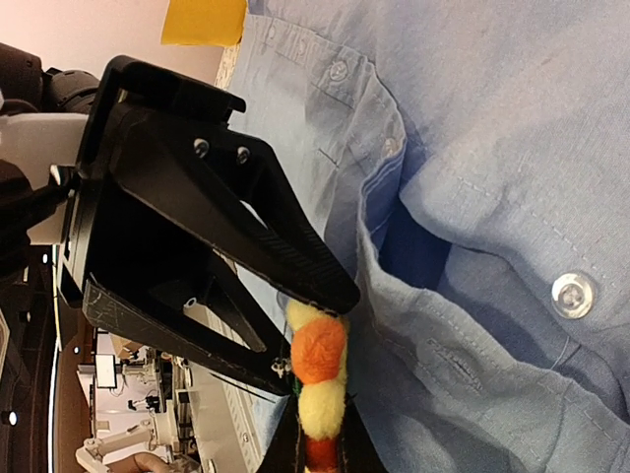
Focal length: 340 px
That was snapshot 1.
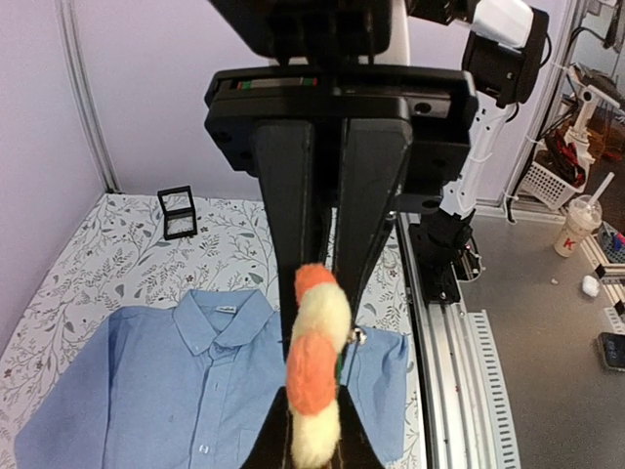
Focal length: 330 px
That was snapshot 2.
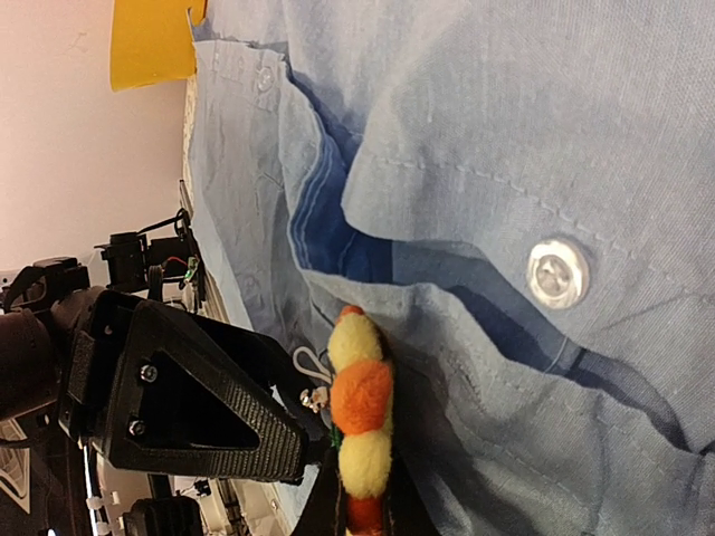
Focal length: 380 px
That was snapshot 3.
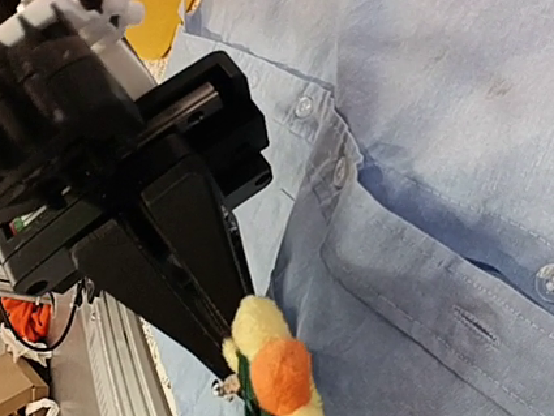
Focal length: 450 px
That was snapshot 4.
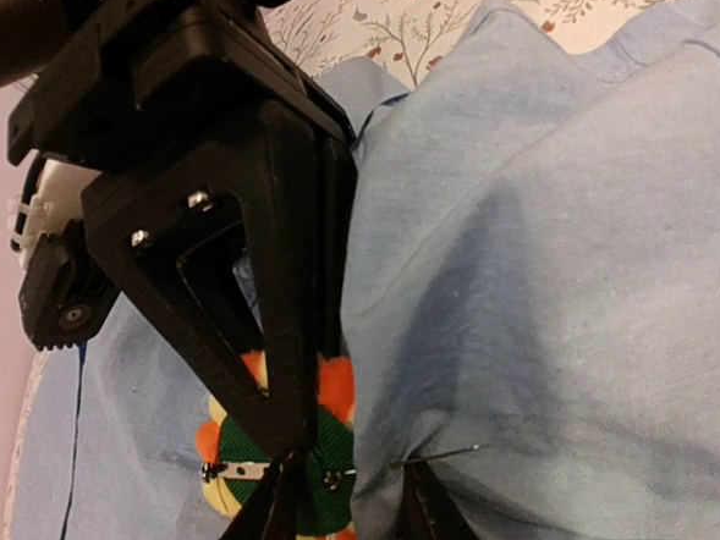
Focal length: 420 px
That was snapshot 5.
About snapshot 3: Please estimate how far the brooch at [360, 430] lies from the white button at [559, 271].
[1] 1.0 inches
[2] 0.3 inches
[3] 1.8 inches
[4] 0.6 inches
[3] 1.8 inches
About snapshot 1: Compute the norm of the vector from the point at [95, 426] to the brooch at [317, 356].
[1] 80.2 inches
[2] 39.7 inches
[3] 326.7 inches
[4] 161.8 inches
[4] 161.8 inches
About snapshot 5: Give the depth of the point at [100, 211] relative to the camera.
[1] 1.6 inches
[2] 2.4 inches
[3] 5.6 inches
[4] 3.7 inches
[4] 3.7 inches
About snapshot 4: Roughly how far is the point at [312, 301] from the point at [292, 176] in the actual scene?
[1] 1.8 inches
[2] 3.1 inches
[2] 3.1 inches
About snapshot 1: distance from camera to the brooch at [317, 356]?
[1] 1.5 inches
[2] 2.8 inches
[2] 2.8 inches
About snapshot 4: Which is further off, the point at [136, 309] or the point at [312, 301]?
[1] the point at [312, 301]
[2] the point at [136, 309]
[1] the point at [312, 301]
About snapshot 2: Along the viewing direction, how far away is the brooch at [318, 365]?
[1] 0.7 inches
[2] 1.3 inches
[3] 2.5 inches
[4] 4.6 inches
[3] 2.5 inches
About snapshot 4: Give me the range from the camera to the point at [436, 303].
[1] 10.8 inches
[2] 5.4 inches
[2] 5.4 inches
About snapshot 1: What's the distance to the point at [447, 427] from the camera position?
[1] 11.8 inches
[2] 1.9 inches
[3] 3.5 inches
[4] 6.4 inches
[3] 3.5 inches
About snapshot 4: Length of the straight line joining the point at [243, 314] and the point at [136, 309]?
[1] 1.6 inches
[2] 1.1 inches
[1] 1.6 inches
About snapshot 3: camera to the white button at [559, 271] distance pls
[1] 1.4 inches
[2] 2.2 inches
[2] 2.2 inches
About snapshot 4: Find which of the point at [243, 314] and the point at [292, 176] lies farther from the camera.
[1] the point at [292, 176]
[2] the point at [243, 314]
[1] the point at [292, 176]
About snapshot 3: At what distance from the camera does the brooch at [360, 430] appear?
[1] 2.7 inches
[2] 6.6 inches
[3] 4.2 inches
[1] 2.7 inches
